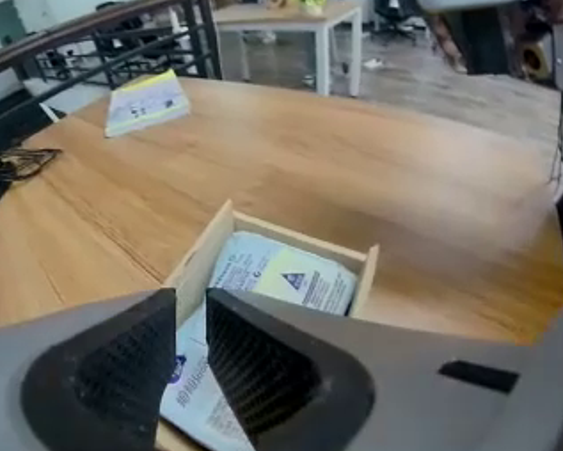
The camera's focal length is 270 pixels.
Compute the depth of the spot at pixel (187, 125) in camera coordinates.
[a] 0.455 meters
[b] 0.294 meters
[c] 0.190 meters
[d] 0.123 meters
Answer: a
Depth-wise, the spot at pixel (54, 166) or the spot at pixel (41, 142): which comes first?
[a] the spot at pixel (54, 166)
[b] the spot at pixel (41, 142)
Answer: a
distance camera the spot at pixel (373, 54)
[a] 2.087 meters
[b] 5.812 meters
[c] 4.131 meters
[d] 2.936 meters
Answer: d
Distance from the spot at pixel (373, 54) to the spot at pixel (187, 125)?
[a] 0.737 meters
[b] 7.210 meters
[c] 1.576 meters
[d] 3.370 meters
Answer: d
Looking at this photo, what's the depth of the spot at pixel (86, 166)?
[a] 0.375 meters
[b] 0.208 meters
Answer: a
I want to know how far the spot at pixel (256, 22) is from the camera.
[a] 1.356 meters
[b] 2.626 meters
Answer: a
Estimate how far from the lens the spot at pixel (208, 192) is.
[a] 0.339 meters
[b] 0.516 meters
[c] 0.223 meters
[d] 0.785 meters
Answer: a
